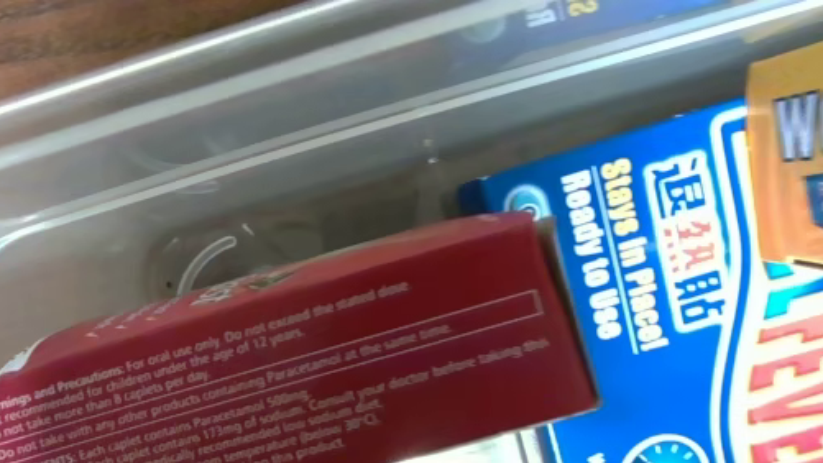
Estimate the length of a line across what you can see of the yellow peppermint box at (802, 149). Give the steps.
Actual size ≈ 3.9 cm
Endpoints: (802, 50), (802, 263)
Apparent size = 263 - 50 = 213 px
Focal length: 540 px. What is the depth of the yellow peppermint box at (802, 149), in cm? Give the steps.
Depth = focal length × actual size / apparent size = 540 × 3.9 / 213 = 9.9 cm
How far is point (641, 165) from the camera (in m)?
0.110
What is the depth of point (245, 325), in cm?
7.2
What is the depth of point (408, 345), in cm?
7.0
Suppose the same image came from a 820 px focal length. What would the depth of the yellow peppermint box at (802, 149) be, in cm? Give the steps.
Depth = focal length × actual size / apparent size = 820 × 3.9 / 213 = 15.0 cm
